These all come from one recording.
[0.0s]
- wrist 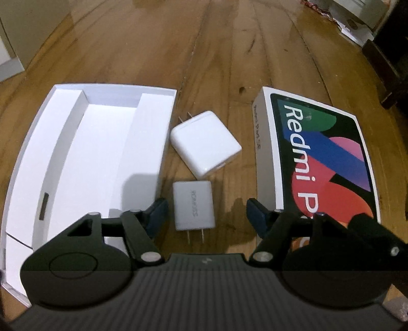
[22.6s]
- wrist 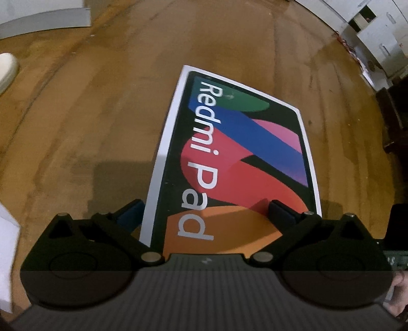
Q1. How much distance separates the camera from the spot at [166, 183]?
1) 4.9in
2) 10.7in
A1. 1) 4.9in

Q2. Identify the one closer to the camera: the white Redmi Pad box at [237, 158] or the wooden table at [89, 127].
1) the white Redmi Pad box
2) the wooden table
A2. 1) the white Redmi Pad box

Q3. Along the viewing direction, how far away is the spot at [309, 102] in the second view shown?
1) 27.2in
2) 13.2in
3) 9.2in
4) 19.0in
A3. 2) 13.2in

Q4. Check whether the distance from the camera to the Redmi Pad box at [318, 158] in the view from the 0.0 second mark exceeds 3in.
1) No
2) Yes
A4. 2) Yes

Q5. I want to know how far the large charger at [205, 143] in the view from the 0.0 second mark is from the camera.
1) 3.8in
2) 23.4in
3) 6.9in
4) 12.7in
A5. 3) 6.9in

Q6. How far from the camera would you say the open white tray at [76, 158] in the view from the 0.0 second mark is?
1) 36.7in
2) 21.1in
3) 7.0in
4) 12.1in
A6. 3) 7.0in

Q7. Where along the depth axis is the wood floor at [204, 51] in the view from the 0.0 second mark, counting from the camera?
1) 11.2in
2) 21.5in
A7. 1) 11.2in

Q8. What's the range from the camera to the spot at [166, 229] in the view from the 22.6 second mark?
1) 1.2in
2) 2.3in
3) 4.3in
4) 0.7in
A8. 3) 4.3in

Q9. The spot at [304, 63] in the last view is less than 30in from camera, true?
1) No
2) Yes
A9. 2) Yes

